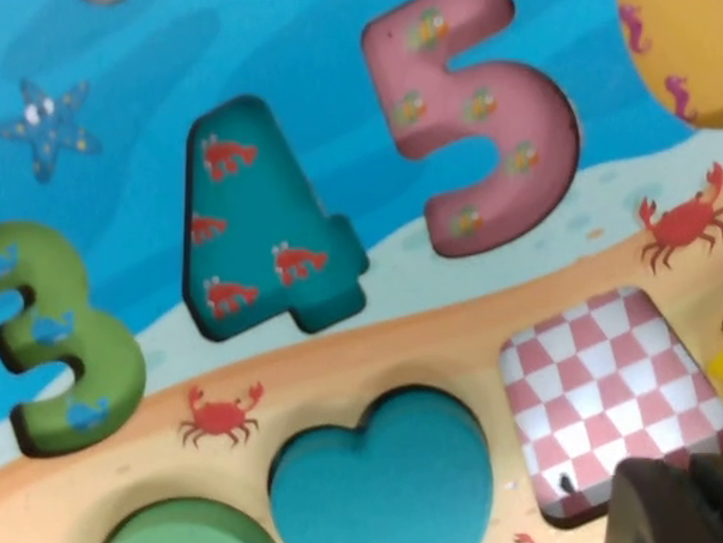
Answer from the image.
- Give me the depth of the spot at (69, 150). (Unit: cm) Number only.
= 12.8
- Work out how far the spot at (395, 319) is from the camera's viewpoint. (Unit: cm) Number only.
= 12.8
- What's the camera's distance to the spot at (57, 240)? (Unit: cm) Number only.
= 13.1
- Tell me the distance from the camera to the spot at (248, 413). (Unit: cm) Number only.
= 13.3
